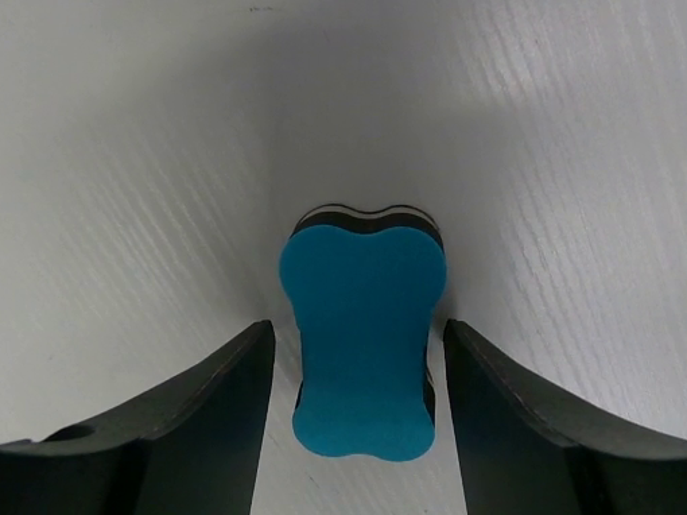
Q: Give a pixel on an eraser, and its distance along the optical axis in inches.
A: (363, 335), 5.2 inches
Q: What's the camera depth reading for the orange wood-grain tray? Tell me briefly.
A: I can't see the orange wood-grain tray here.
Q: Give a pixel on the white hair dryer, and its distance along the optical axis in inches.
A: No white hair dryer in view, so I can't say.
Q: I'd like the distance from the camera to the surface at (150, 328). Answer in a sentence.
A: In this image, the depth of the surface at (150, 328) is roughly 6.5 inches.
Q: Looking at this photo, what's the depth of the surface at (290, 411)? Answer in a sentence.
A: From the lens, the surface at (290, 411) is about 6.7 inches away.
